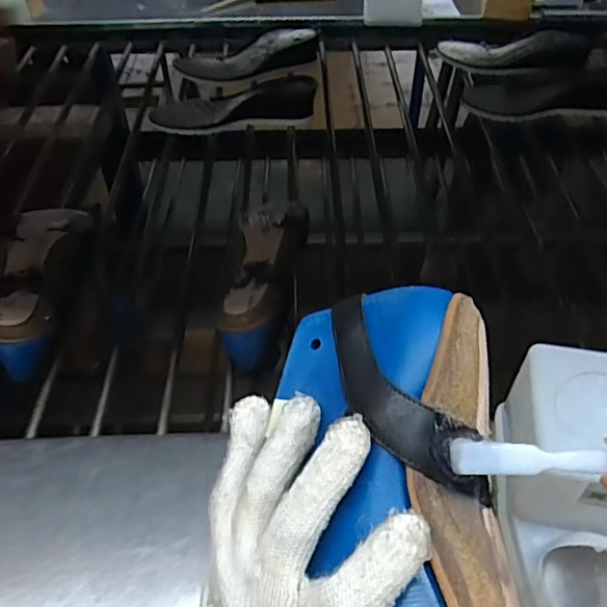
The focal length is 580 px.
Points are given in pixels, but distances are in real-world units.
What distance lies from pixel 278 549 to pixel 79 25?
128.4cm

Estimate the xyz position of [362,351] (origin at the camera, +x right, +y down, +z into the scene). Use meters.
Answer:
(0.028, 0.023, 0.280)

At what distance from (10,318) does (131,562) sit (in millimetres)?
278

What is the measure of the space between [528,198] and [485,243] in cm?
13.5

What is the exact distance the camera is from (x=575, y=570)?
0.406m

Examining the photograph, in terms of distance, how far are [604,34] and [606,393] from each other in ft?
3.580

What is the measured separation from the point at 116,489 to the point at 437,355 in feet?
1.100

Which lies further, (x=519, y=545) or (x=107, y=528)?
(x=107, y=528)

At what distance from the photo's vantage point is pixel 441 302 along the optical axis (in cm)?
27.5

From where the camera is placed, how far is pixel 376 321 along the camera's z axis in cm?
28.5

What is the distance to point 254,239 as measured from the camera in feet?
2.216

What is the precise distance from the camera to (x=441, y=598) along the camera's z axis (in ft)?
0.737

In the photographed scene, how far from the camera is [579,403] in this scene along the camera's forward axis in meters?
0.404

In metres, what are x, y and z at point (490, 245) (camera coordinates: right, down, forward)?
(0.360, -0.111, 1.118)

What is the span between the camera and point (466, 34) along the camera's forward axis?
1.173 meters

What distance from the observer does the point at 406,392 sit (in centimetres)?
25.7

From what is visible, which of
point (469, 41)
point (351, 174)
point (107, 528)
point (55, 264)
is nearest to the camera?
point (107, 528)

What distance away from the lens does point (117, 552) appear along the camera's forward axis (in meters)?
0.444

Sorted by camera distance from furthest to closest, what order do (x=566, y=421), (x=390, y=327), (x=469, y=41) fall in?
(x=469, y=41) > (x=566, y=421) > (x=390, y=327)

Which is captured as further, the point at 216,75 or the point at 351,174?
the point at 351,174

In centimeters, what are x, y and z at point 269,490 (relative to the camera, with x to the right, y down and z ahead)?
(-1.5, 8.4, 26.1)

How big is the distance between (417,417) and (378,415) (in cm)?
1.7

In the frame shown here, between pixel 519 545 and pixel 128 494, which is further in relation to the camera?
pixel 128 494
